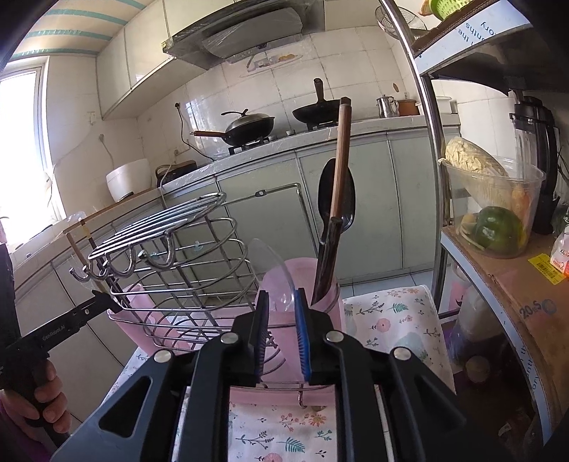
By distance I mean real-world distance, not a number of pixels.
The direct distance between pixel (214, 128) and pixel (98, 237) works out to 111.0 centimeters.
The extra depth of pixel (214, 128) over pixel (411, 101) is 50.0 centimeters.
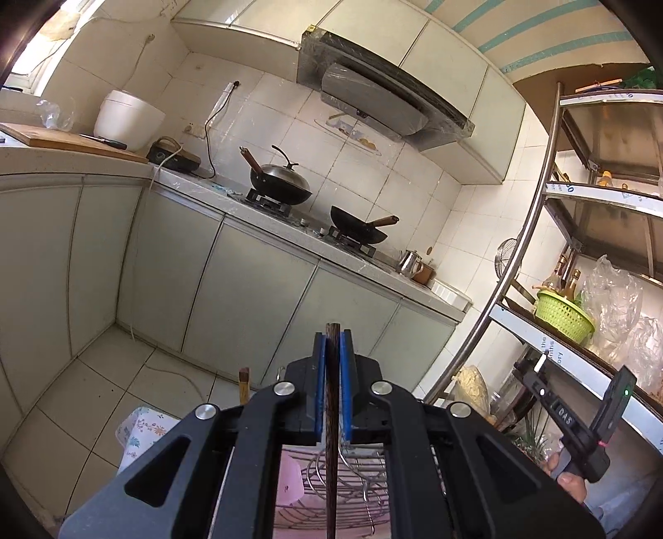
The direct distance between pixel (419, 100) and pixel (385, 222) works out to 62.4 centimeters.
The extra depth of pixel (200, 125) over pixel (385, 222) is 19.9 centimeters.
